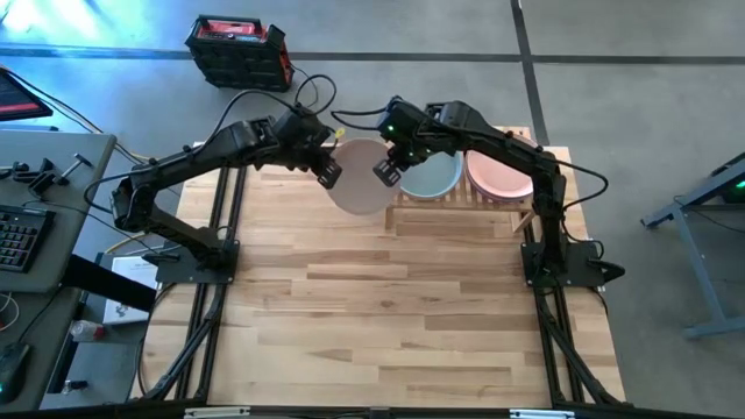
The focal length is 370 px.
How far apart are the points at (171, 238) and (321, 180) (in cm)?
35.5
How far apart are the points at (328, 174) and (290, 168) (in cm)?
8.1
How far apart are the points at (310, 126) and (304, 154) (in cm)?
10.1
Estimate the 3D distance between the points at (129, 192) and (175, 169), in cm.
12.0
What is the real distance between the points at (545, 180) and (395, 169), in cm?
28.6
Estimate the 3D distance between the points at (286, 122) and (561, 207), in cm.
54.0
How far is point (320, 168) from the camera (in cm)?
79.1
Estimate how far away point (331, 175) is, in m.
0.777
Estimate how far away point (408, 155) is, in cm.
76.8
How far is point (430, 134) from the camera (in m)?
0.642
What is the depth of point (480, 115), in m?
0.645
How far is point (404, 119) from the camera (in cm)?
66.3
